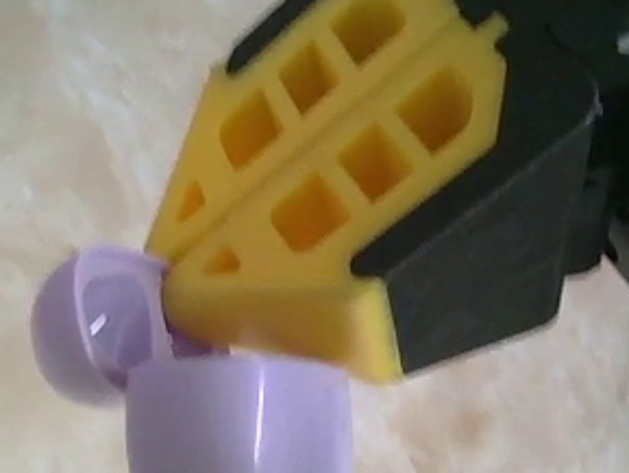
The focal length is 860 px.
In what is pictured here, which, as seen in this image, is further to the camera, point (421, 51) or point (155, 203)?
point (155, 203)

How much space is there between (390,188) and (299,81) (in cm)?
2.5

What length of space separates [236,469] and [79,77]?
338 mm

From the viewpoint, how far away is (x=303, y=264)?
0.121 m

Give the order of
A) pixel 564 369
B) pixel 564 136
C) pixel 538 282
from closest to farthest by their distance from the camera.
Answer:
pixel 564 136, pixel 538 282, pixel 564 369

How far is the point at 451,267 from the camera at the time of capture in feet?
0.393

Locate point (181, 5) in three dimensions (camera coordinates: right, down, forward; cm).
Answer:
(-7.0, -12.1, 46.4)

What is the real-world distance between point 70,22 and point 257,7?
0.119m

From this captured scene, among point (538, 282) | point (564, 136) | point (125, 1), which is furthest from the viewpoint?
point (125, 1)

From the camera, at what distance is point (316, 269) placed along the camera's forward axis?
0.119m

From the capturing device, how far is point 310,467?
105 mm

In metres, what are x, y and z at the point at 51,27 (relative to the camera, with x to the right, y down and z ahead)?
(-0.123, -0.097, 0.408)

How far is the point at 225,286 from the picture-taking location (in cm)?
12.6

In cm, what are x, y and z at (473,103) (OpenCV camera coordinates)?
(2.1, -1.8, 11.6)

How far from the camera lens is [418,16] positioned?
0.411 feet

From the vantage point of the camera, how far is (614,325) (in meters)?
0.534

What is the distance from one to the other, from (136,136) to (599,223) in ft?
0.962

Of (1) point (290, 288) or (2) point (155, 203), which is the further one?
(2) point (155, 203)

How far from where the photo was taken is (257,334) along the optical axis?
0.428 ft

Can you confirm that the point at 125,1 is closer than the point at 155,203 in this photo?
No

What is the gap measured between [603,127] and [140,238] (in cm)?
27.7

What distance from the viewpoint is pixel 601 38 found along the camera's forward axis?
0.364 feet

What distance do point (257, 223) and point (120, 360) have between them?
2.9 centimetres
